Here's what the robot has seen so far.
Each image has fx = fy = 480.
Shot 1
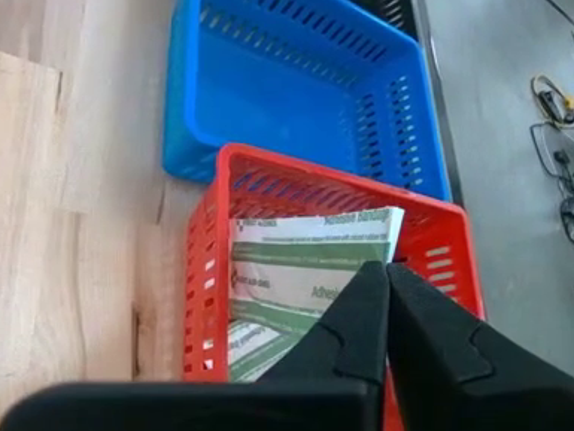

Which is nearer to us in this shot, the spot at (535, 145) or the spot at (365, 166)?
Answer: spot at (365, 166)
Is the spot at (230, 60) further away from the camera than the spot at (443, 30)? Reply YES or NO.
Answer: NO
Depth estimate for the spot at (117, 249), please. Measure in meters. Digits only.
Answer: 0.207
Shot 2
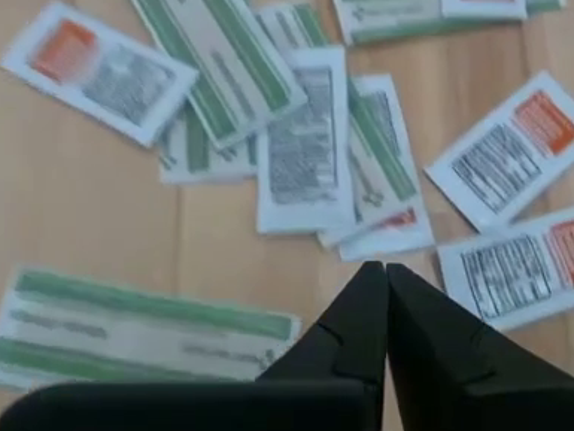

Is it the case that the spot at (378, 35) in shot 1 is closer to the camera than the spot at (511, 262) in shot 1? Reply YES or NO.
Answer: YES
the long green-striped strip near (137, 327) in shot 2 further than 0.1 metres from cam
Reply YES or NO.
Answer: YES
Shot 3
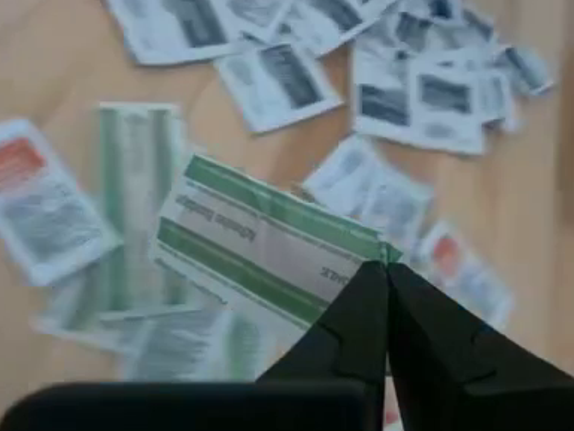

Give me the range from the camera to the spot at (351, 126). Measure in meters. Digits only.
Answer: 0.256
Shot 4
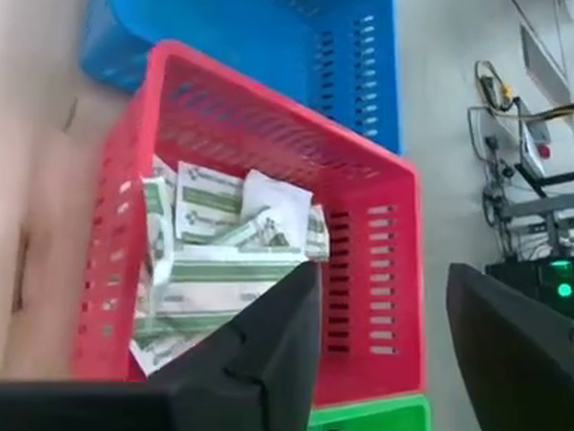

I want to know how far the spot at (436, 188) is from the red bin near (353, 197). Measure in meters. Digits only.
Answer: 2.082
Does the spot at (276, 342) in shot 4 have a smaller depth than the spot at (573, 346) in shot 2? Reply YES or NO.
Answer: YES
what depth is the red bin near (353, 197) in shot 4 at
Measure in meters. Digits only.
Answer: 0.258
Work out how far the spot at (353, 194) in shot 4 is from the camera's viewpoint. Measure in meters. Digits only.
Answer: 0.257
